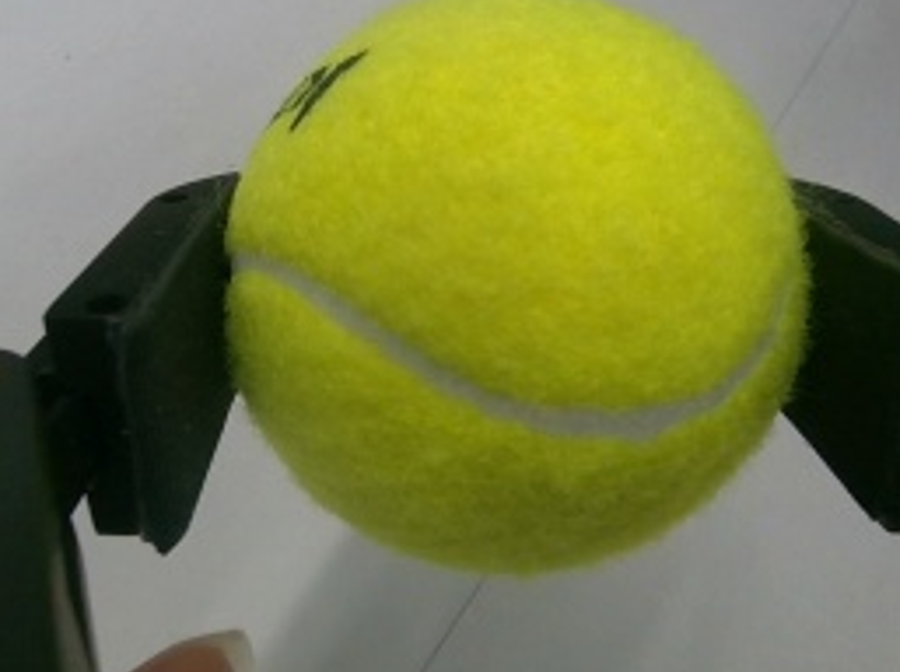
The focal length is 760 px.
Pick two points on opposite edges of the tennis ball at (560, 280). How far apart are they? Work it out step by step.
Physical size ~ 6.7 cm
Edges: (232, 280), (803, 280)
Size in the image = 803 - 232 = 571 px
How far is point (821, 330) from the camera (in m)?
0.097
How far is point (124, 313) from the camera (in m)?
0.076
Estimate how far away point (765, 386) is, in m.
0.085
